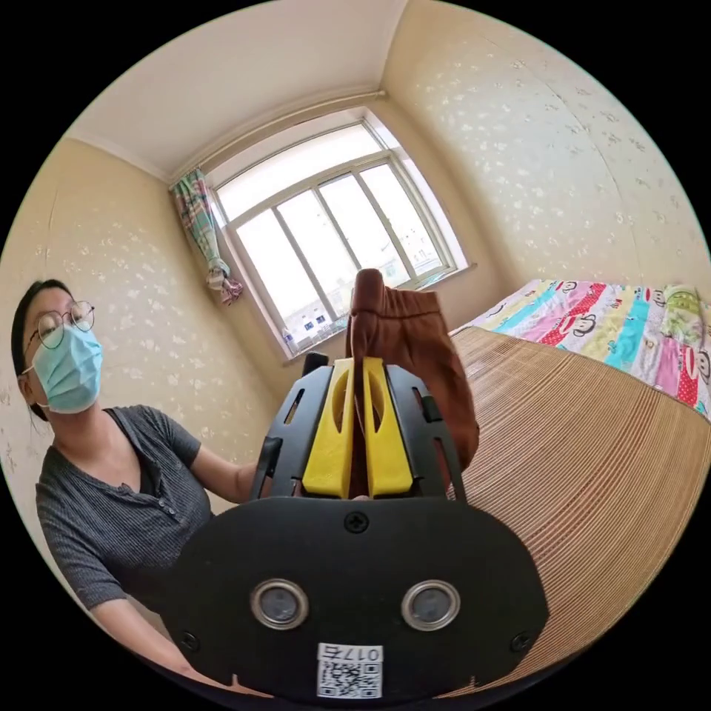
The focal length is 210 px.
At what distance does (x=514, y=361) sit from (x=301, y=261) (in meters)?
1.74

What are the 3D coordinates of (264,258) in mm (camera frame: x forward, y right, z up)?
(1649, -834, 953)

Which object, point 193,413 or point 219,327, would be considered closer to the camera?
point 193,413

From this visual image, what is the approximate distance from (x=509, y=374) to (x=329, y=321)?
4.806 ft

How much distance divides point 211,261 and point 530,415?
215.8cm

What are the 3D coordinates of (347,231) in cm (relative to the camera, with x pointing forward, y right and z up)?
(164.6, -7.6, 117.5)

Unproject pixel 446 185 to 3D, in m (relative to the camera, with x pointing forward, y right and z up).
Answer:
(1.386, 0.829, 1.627)

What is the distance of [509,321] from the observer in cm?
101.8

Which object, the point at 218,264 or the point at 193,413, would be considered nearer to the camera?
the point at 193,413

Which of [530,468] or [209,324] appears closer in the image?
[530,468]

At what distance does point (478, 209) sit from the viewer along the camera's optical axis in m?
1.35

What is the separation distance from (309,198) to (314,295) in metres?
0.95

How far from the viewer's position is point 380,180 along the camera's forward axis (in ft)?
5.05

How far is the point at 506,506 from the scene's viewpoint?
1.128 feet

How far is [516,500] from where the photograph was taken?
34.0 centimetres

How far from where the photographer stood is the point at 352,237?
65.42 inches

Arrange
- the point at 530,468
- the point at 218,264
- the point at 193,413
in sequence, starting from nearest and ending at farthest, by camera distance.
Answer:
the point at 530,468 → the point at 193,413 → the point at 218,264

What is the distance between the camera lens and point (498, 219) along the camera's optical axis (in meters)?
1.24

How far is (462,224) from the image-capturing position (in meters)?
1.49

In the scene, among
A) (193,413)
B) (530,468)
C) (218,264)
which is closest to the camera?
(530,468)

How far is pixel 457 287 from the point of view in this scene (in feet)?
5.36

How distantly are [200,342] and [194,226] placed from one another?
106.8 cm

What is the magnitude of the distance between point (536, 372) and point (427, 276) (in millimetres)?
1429
